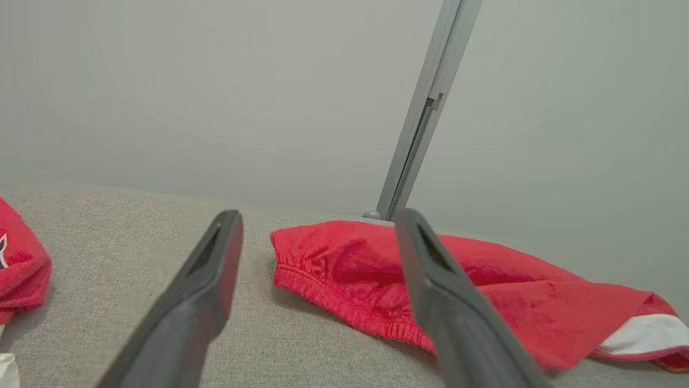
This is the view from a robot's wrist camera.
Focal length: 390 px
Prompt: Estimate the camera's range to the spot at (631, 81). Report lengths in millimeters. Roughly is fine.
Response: 763 millimeters

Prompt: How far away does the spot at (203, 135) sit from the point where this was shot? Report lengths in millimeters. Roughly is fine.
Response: 662 millimeters

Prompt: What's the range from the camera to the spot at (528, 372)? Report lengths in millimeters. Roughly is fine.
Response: 64 millimeters

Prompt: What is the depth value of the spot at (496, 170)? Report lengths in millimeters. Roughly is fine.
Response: 822 millimeters

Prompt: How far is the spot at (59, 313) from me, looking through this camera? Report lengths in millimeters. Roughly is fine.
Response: 243 millimeters

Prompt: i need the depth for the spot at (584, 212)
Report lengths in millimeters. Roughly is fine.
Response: 904 millimeters

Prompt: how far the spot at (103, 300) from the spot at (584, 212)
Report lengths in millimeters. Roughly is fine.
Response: 961 millimeters

